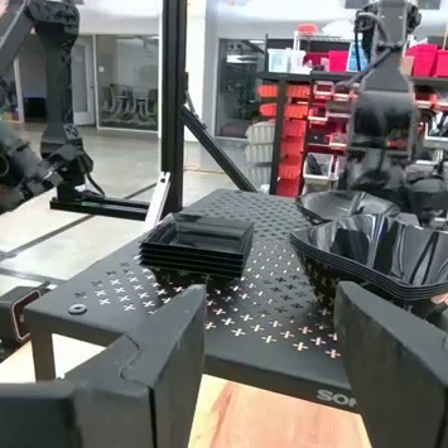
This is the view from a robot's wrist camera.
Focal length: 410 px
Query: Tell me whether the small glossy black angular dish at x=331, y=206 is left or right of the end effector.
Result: With respect to the fingers, the small glossy black angular dish at x=331, y=206 is located on the right.
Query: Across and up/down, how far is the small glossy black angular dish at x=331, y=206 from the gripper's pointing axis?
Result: Aligning the claw with the small glossy black angular dish at x=331, y=206 in the end effector's frame takes 9.8 cm to the right and 7.5 cm down.
